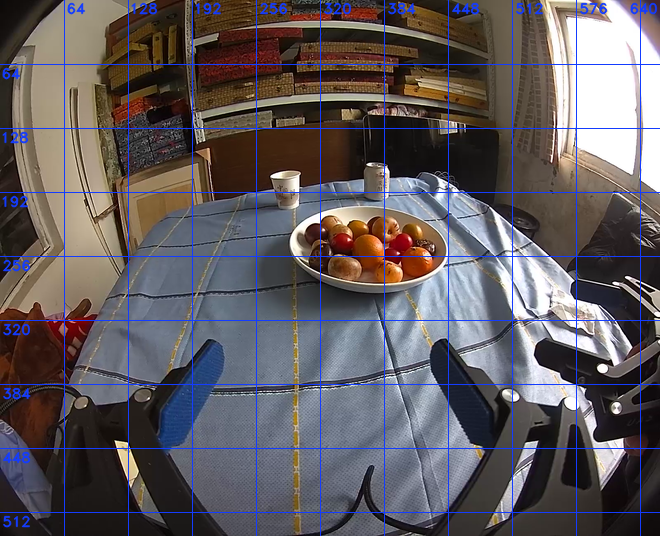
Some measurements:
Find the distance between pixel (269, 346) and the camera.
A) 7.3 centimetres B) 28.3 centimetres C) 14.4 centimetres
B
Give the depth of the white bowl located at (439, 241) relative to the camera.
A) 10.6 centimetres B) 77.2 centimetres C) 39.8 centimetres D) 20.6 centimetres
C
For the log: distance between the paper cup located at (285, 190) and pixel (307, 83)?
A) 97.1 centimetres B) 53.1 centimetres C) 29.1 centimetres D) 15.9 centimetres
A
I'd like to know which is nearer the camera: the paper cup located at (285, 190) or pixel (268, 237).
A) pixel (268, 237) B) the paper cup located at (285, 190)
A
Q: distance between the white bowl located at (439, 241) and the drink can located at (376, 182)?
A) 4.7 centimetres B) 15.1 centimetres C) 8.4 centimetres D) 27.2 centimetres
D
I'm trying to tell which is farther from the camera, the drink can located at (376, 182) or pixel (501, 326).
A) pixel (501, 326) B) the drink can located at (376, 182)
B
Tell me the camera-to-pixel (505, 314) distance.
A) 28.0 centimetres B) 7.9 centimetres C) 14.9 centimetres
A
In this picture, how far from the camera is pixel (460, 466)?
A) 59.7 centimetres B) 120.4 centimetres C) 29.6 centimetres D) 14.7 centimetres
D
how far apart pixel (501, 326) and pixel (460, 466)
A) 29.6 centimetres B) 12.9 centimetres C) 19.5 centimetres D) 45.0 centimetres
C
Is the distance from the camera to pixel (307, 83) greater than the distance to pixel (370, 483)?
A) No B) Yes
B
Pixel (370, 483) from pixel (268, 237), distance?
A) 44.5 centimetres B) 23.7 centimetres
A
